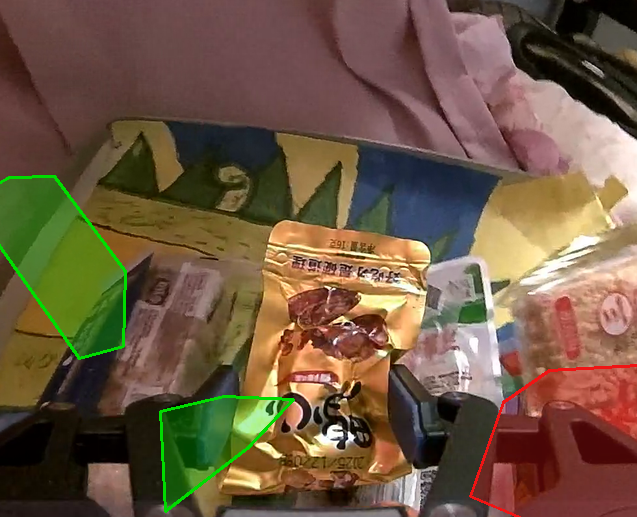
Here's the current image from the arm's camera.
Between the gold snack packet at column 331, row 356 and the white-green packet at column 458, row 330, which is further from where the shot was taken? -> the white-green packet
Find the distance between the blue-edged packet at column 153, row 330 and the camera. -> 194 millimetres
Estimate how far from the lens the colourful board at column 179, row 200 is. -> 300 millimetres
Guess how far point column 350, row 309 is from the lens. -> 167 millimetres
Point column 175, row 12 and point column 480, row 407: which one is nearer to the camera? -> point column 480, row 407
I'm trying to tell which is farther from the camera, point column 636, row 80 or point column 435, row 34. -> point column 636, row 80
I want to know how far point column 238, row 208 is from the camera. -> 299 millimetres
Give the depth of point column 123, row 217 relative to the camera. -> 287 millimetres
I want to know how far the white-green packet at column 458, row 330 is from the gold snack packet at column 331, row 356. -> 96 millimetres
